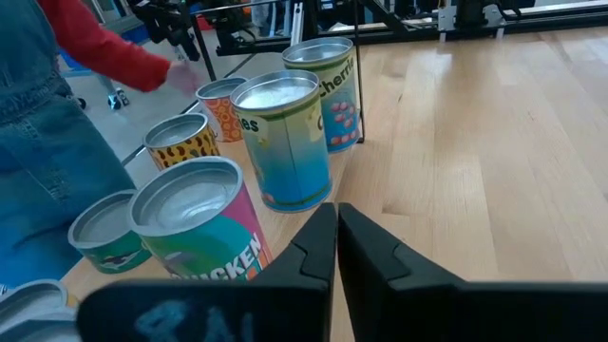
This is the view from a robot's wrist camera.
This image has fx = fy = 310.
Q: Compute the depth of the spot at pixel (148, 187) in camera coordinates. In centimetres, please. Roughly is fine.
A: About 18 centimetres
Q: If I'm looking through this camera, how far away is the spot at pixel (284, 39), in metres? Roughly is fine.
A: About 0.78 metres
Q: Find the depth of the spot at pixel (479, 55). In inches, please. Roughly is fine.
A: About 23 inches
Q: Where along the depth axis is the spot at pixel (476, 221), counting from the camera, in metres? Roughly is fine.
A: About 0.28 metres
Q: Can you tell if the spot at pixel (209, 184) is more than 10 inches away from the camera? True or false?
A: False
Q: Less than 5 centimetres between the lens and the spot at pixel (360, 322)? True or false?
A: False
